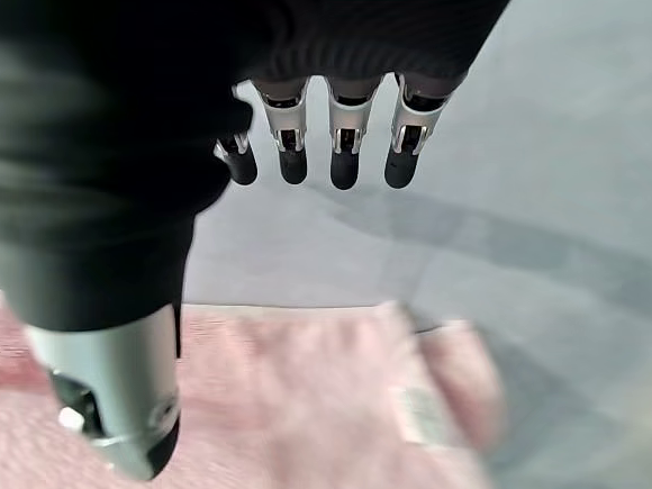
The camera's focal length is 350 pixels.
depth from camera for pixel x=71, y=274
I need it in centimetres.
6.0 cm

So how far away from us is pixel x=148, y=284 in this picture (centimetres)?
6.5 cm

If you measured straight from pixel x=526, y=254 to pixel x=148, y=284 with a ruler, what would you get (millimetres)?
269 mm

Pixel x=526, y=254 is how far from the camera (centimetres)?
26.5 cm

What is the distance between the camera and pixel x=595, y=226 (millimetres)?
267 mm

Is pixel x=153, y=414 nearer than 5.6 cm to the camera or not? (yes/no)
no

